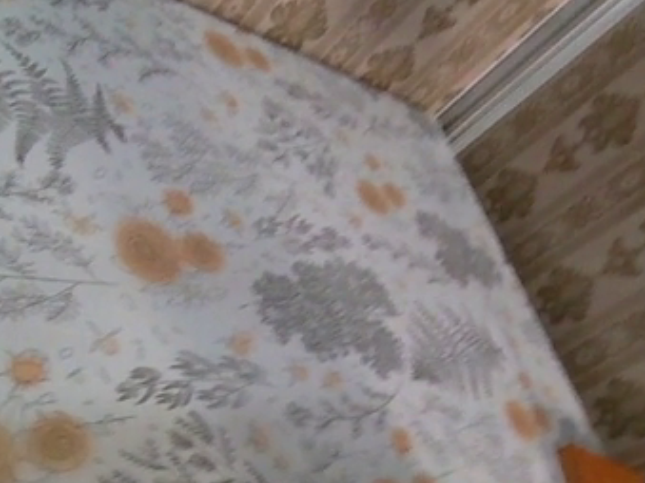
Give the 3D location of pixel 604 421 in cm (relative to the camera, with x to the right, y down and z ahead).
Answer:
(30.2, 19.2, 77.1)

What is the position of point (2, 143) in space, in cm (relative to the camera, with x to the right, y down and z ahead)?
(-17.6, -5.3, 41.8)

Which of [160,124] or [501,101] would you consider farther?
[501,101]

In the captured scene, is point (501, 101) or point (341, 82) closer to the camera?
point (341, 82)

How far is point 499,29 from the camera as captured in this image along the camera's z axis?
0.84 meters

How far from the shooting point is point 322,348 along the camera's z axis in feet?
1.65

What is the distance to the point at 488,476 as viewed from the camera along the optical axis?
1.802 feet

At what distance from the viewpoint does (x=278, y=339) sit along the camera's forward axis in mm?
479

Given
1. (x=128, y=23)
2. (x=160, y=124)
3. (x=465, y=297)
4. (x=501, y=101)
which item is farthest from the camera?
(x=501, y=101)

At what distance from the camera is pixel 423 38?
81.5cm

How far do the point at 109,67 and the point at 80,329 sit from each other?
222 millimetres

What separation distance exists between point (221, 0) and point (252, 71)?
2.77 inches

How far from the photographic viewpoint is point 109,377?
0.37 metres

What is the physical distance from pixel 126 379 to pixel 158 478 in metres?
0.05

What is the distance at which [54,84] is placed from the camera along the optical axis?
1.562 feet

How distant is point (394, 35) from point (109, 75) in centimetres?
36.6

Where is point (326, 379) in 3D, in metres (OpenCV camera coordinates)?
(0.003, 0.092, 0.487)

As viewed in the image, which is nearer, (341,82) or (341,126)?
(341,126)

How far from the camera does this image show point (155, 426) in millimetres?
373

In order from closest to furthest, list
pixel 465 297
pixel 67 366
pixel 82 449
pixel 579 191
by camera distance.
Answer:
pixel 82 449
pixel 67 366
pixel 465 297
pixel 579 191

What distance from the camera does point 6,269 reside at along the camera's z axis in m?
0.37

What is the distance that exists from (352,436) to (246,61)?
1.161ft

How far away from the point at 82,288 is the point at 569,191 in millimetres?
608
